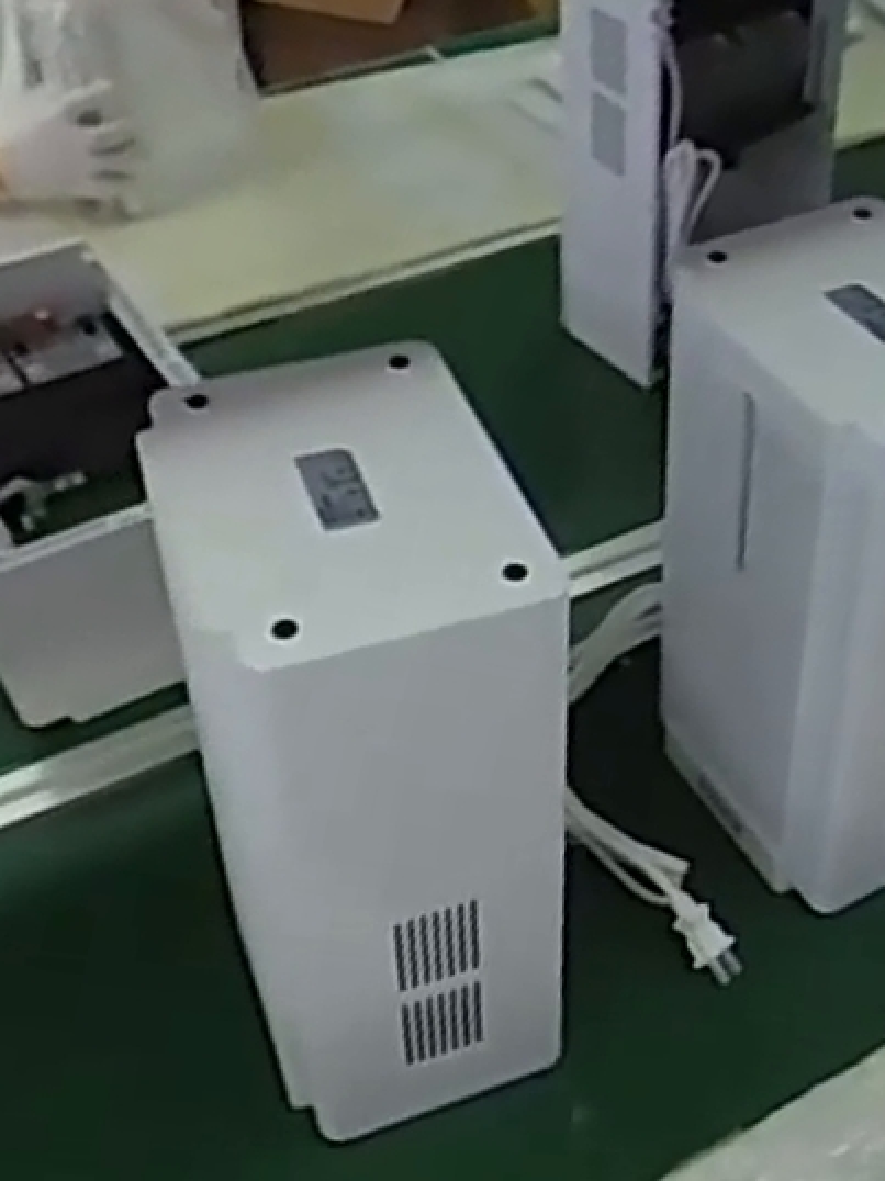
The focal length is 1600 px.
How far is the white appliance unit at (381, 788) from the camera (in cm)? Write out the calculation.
Endpoints: (318, 357), (474, 1095)
Actual size ≈ 37.1 cm
Apparent size = √((474 − 318)² + (1095 − 357)²) = 754 px
Depth = focal length × actual size / apparent size = 1600 × 37.1 / 754 = 78.7 cm
